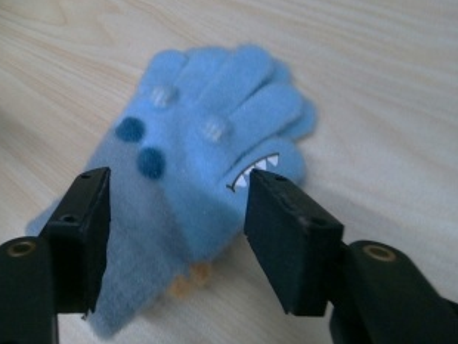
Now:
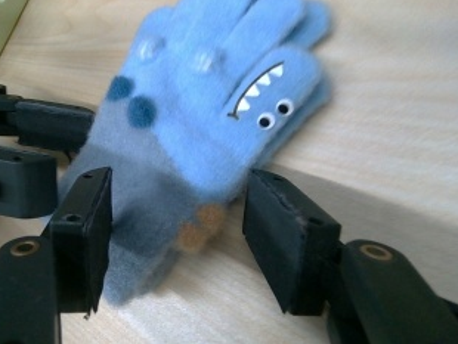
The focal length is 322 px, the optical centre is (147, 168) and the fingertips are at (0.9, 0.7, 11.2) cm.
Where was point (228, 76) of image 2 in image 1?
[232, 150]
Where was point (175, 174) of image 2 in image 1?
[176, 230]
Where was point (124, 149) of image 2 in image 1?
[127, 190]
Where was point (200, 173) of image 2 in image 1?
[198, 234]
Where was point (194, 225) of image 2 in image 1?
[185, 278]
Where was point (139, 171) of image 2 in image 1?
[140, 216]
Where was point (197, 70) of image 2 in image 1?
[207, 136]
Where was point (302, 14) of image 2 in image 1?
[298, 113]
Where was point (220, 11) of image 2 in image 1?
[234, 84]
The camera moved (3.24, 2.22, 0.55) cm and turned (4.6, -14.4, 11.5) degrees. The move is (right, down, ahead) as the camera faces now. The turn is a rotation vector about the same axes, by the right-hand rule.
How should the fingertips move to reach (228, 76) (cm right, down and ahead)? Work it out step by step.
Same point in image 1: (232, 150)
Lens distortion: small
Corrected for the turn = (232, 150) rotated by (-4.6, 14.4, -11.5) degrees = (322, 148)
Parallax in x = 322 - 228 = 94 px
Pixels from centre = 322 - 147 = 175 px
Depth = (focal length × move right - pixels from centre × move ahead) / parallax = (322 × 3.24 - 175 × 0.55) / 94 = (1043.28 - 96.25) / 94 = 947.03 / 94 = 10.1 cm
Right of the camera = (x - centre x) × depth / focal length = (228 - 147) × 10.1 / 322 = 2.5 cm
Down from the camera = (y - centre y) × depth / focal length = (76 - 168) × 10.1 / 322 = -2.9 cm
Offset = (right, down, depth) - fingertips = (2.5, -2.9, 10.1) - (0.9, 0.7, 11.2) = (1.6, -3.6, -1.1) cm
Between the fingers? no
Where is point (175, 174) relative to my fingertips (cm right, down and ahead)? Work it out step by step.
Same point in image 1: (176, 230)
Lens distortion: small
Corrected for the turn = (176, 230) rotated by (-4.6, 14.4, -11.5) degrees = (278, 246)
Parallax in x = 278 - 175 = 103 px
Pixels from centre = 278 - 147 = 131 px
Depth = (focal length × move right - pixels from centre × move ahead) / parallax = (322 × 3.24 - 131 × 0.55) / 103 = (1043.28 - 72.05) / 103 = 971.23 / 103 = 9.4 cm
Right of the camera = (x - centre x) × depth / focal length = (175 - 147) × 9.4 / 322 = 0.8 cm
Down from the camera = (y - centre y) × depth / focal length = (174 - 168) × 9.4 / 322 = 0.2 cm
Offset = (right, down, depth) - fingertips = (0.8, 0.2, 9.4) - (0.9, 0.7, 11.2) = (-0.1, -0.5, -1.8) cm
Between the fingers? yes
